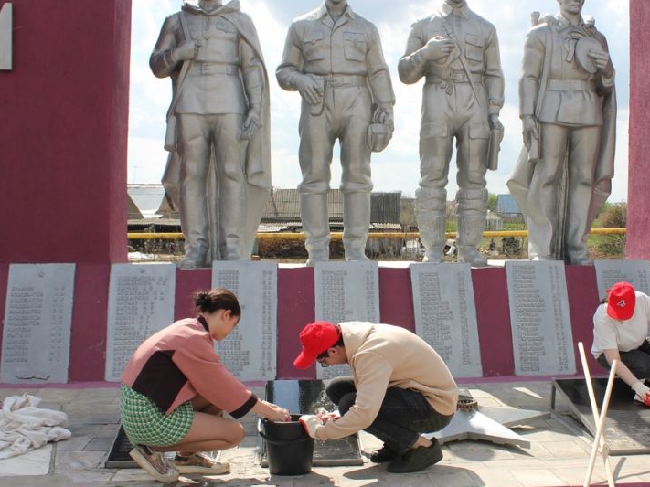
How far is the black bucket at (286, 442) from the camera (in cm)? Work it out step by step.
Edges: (293, 415), (293, 475)
Physical size ≈ 26.1 cm
Size in pixels = 475 - 415 = 60 px
Focal length ≈ 880 px
Depth = focal length * physical size / size in pixels = 880 * 26.1 / 60 = 382.8 cm
